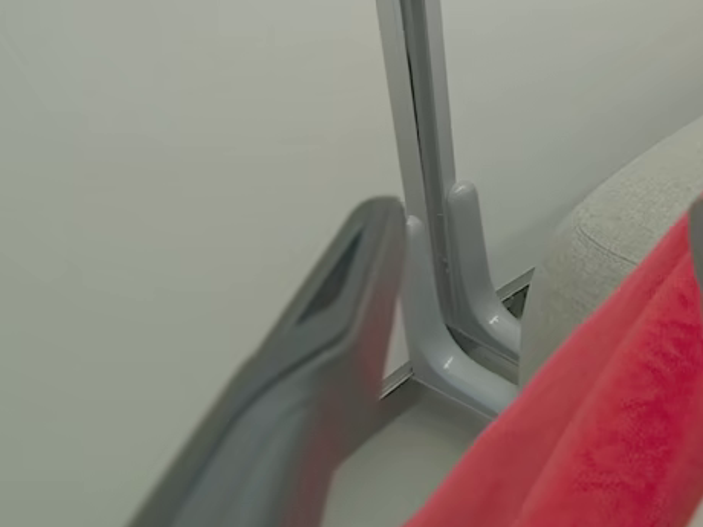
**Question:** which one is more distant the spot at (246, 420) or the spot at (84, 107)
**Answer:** the spot at (84, 107)

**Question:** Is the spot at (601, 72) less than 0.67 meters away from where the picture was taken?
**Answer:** no

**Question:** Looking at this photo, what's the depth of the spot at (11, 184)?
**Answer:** 0.522 meters

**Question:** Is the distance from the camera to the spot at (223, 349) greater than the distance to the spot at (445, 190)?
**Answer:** no

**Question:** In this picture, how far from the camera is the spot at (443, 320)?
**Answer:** 0.806 meters

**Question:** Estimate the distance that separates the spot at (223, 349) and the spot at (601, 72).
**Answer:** 0.532 meters

